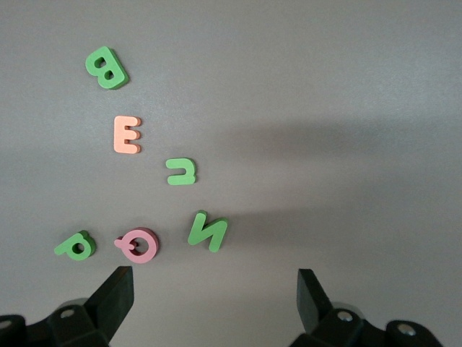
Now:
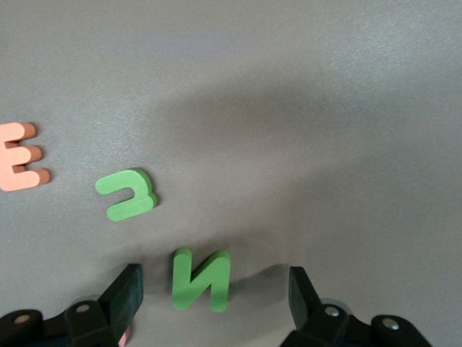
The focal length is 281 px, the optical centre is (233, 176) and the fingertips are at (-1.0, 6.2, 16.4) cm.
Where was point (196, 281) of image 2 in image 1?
[205, 231]
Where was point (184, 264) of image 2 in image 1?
[201, 219]
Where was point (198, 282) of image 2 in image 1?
[206, 231]
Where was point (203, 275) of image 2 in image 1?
[209, 228]
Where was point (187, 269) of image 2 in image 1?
[202, 222]
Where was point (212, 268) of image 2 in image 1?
[216, 226]
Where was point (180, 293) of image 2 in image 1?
[194, 235]
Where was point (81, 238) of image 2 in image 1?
[146, 189]
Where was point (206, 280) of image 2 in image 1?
[211, 231]
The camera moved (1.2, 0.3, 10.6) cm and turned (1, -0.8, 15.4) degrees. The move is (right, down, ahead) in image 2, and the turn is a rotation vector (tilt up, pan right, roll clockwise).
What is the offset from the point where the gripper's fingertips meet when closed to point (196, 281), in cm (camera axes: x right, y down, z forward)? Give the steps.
In image 1: (205, 231)
Lens distortion: small
Without the rotation = (205, 231) rotated by (-1, 0.8, -15.4) degrees = (225, 241)
Shift in y = 241 − 281 = -40 px
Pixels from centre = 241 − 176 = 65 px
Depth = (focal length × move down − pixels from centre × move ahead) ÷ shift = (281 × 0.3 − 65 × 10.6) ÷ (-40) = (84.3 − 689) ÷ (-40) = -604.7 ÷ (-40) = 15.1 cm
Right of the camera = (x − centre x) × depth ÷ focal length = (196 − 233) × 15.1 ÷ 281 = -2.0 cm
Down from the camera = (y − centre y) × depth ÷ focal length = (281 − 176) × 15.1 ÷ 281 = 5.6 cm
From the fingertips = (right, down, depth) − fingertips = (-2.0, 5.6, 15.1) − (-1.0, 6.2, 16.4) = (-1.0, -0.6, -1.3) cm
Between the fingers? yes
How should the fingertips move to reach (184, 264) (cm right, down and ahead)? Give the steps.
In image 1: (201, 219)
Lens distortion: small
Without the rotation = (201, 219) rotated by (-1, 0.8, -15.4) degrees = (218, 230)
Shift in x = 218 − 184 = 34 px
Pixels from centre = 218 − 233 = -15 px
Depth = (focal length × move right − pixels from centre × move ahead) ÷ shift = (281 × 1.2 − (-15) × 10.6) ÷ 34 = (337.2 − (-159)) ÷ 34 = 496.2 ÷ 34 = 14.6 cm
Right of the camera = (x − centre x) × depth ÷ focal length = (184 − 233) × 14.6 ÷ 281 = -2.5 cm
Down from the camera = (y − centre y) × depth ÷ focal length = (264 − 176) × 14.6 ÷ 281 = 4.6 cm
From the fingertips = (right, down, depth) − fingertips = (-2.5, 4.6, 14.6) − (-1.0, 6.2, 16.4) = (-1.5, -1.6, -1.8) cm
Between the fingers? no
